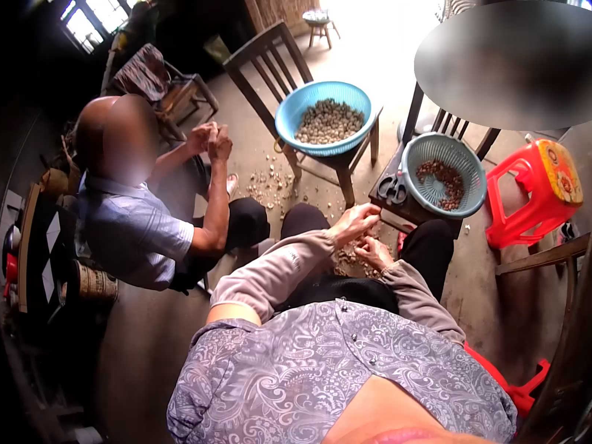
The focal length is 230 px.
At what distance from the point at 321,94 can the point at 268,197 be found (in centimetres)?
56.9

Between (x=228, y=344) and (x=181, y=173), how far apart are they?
800 millimetres

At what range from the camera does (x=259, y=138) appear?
1286 millimetres

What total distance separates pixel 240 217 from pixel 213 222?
0.281 feet

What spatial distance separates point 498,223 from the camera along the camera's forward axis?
0.713m

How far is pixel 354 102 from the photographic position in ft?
2.423

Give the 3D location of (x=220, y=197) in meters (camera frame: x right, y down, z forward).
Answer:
(-0.220, -0.070, 0.636)

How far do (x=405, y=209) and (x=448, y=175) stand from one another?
199mm

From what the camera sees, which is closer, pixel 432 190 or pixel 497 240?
pixel 432 190

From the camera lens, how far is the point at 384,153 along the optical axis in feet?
3.465

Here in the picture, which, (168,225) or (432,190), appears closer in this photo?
(168,225)

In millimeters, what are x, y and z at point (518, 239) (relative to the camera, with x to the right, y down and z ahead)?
(991, 89, 654)

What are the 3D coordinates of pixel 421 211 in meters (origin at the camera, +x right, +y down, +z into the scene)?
(0.371, -0.030, 0.608)

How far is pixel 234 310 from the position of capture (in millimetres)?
326

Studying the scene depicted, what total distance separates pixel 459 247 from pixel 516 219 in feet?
1.032

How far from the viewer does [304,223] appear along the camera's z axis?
1.991ft

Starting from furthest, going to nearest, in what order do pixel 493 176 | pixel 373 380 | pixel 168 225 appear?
pixel 493 176, pixel 168 225, pixel 373 380

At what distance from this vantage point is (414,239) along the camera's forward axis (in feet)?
1.675

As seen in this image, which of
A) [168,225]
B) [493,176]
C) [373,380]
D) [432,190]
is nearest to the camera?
[373,380]

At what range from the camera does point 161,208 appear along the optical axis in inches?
24.81

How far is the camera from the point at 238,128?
1.316 meters

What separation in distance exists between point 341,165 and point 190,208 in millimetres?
640
